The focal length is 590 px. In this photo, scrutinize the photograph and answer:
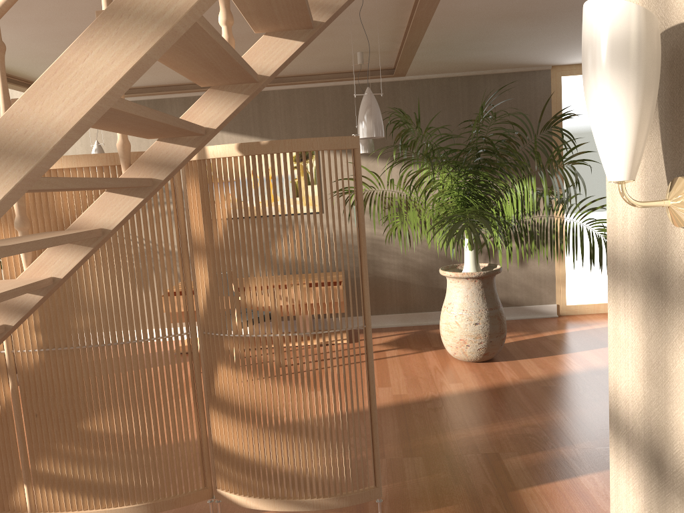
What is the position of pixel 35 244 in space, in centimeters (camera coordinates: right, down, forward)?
(-90, -4, 175)

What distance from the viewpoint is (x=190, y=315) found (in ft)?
8.35

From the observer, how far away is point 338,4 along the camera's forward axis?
2079 mm

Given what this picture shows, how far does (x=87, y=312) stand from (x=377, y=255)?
3.68 m

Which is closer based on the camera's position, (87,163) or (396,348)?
(87,163)

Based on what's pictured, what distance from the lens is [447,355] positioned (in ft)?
15.8

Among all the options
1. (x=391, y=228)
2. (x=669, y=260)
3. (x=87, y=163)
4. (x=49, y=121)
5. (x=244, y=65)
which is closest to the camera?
(x=669, y=260)

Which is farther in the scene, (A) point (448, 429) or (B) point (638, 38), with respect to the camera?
(A) point (448, 429)

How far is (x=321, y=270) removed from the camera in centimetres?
586

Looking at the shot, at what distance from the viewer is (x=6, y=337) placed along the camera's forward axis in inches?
91.3

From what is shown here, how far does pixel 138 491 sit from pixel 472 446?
1.71 m

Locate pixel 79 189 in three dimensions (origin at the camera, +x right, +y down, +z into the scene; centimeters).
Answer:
(-77, -20, 174)

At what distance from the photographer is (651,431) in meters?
1.09

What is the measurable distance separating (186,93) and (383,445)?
3.92 metres

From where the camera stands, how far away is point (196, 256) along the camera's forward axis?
8.23ft

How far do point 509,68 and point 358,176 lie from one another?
12.4 feet

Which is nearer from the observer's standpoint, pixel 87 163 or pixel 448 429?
pixel 87 163

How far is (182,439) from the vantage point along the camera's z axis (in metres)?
2.59

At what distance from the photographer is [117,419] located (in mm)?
2498

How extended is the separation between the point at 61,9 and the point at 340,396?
8.27ft

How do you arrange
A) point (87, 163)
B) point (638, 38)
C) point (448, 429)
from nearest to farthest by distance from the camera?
point (638, 38)
point (87, 163)
point (448, 429)

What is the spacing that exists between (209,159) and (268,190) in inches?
11.1

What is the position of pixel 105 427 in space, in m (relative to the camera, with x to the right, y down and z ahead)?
(-0.99, 0.72, 2.49)
